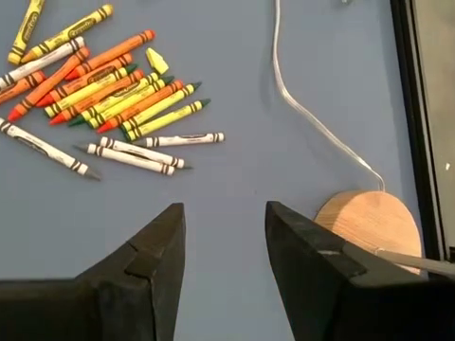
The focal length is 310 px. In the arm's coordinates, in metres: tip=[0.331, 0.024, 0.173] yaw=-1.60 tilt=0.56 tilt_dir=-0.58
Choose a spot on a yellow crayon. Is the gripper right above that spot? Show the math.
Yellow crayon: at (173, 116)
Where the gripper would land: (145, 210)
Offset right in the picture ≈ 0.023 m
Offset up in the picture ≈ 0.087 m
Picture right, in the arm's axes = (cos(yaw), sin(yaw)) = (cos(-1.60), sin(-1.60)) = (-0.029, -1.000)
Picture up, in the arm's axes = (-sin(yaw), cos(yaw)) = (1.000, -0.029)
Move = offset right · picture right + offset up · picture up = 0.023 · (-0.029, -1.000) + 0.087 · (1.000, -0.029) = (0.086, -0.026) m
New position = tip + move = (0.331, 0.024) + (0.086, -0.026) = (0.417, -0.002) m
Length of the move = √(0.086² + (-0.026)²) = 0.090 m
Lined up (within 0.02 m)? 0.090 ≥ 0.02, so no
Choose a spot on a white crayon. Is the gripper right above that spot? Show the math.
White crayon: at (3, 124)
Where the gripper would land: (145, 210)
Offset right in the picture ≈ -0.115 m
Offset up in the picture ≈ 0.067 m
Picture right, in the arm's axes = (cos(yaw), sin(yaw)) = (cos(-1.60), sin(-1.60)) = (-0.029, -1.000)
Picture up, in the arm's axes = (-sin(yaw), cos(yaw)) = (1.000, -0.029)
Move = offset right · picture right + offset up · picture up = -0.115 · (-0.029, -1.000) + 0.067 · (1.000, -0.029) = (0.070, 0.113) m
New position = tip + move = (0.331, 0.024) + (0.070, 0.113) = (0.401, 0.137) m
Length of the move = √(0.070² + 0.113²) = 0.133 m
Lined up (within 0.02 m)? 0.133 ≥ 0.02, so no
